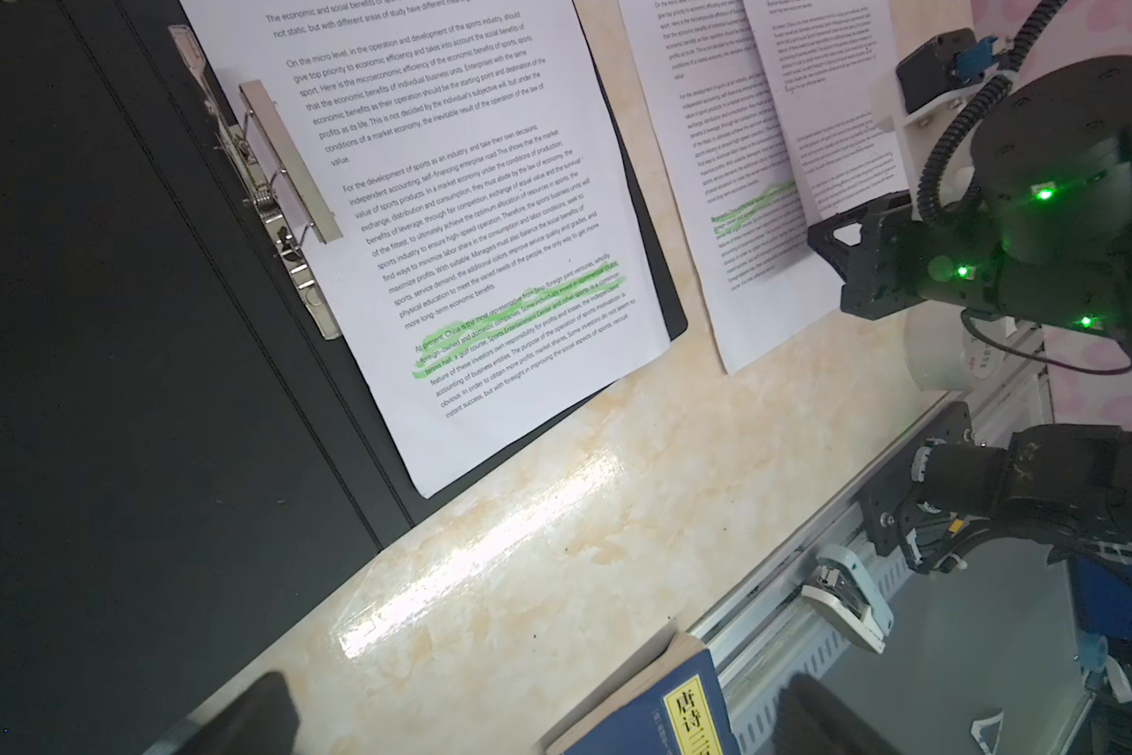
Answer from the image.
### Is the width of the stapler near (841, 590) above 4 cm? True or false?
True.

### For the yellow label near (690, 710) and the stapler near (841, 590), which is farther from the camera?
the stapler

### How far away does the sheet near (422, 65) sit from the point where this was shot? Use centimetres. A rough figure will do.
28 cm from the camera.

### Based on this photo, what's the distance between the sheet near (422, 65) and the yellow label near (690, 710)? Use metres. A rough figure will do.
Estimated: 0.42 m.

